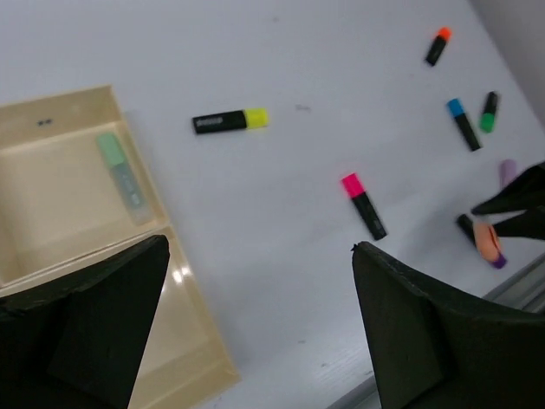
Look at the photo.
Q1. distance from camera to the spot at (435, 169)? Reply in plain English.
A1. I'd say 58.9 centimetres.

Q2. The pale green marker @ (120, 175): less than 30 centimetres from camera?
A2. nope

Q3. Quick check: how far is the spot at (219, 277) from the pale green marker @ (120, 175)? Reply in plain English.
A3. It's about 16.8 centimetres.

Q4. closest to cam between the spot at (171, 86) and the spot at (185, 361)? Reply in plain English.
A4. The spot at (185, 361) is nearer.

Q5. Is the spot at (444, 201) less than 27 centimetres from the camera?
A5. nope

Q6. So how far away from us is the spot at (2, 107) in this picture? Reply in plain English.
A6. The depth is 31.4 centimetres.

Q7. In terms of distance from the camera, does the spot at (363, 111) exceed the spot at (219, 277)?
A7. yep

